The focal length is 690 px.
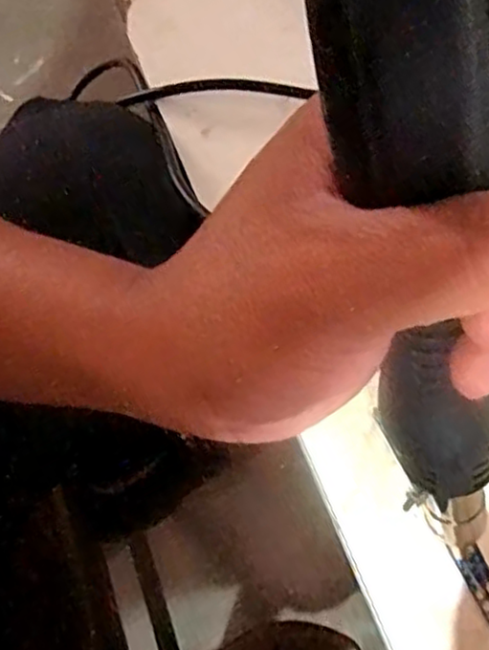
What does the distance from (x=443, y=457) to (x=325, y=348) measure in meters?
0.08

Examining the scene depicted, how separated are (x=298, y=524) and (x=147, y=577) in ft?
0.87

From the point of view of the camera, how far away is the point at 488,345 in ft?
0.54

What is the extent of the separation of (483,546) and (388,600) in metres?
0.04

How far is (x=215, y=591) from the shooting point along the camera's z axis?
959 millimetres

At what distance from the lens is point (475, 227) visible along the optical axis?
0.420 ft

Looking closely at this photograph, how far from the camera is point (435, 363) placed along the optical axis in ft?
0.61

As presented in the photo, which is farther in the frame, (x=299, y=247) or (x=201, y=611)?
(x=201, y=611)

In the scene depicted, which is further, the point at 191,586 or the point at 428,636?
the point at 191,586

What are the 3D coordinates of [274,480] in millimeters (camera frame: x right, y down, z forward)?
(40, 202, 949)

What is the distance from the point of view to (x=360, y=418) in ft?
1.02

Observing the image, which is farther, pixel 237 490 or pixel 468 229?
pixel 237 490

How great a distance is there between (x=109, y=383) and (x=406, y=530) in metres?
0.17

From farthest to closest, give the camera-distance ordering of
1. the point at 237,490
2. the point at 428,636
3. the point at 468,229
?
the point at 237,490 > the point at 428,636 > the point at 468,229

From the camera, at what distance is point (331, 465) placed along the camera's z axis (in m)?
0.30

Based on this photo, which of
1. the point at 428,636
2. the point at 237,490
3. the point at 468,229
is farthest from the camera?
the point at 237,490

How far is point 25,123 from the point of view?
13.12 inches

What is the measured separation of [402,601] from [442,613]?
1.7 centimetres

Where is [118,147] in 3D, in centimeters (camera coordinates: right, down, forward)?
(-6.8, -9.7, 36.2)

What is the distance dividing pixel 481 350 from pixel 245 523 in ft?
2.72

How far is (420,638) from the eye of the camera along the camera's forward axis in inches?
11.63

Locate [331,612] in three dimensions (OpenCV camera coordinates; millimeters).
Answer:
(113, 364, 939)

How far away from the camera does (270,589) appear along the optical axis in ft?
3.12
